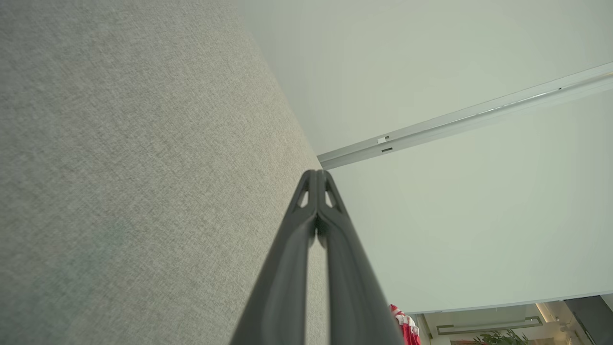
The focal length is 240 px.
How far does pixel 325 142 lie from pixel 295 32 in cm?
33.8

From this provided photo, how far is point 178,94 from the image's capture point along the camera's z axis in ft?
0.616

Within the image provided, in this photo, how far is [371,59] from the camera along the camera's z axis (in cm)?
62.6

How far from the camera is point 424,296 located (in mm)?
1114

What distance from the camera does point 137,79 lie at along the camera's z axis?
159mm

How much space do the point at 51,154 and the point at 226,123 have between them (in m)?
0.135

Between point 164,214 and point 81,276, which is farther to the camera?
point 164,214

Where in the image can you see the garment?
(407,325)

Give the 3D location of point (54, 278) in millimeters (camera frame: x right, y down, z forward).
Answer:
(-117, 53, 100)

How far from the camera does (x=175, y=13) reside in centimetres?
21.2

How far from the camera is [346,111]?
2.350ft

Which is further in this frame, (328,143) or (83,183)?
(328,143)

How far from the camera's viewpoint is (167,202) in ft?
0.512

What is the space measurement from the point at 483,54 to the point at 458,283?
0.967 metres

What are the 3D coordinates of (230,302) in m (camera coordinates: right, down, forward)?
(-0.059, 0.108, 0.180)

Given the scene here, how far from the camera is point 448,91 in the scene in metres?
0.639

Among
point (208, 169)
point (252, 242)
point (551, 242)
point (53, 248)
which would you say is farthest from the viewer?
point (551, 242)

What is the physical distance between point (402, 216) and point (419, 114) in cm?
41.2
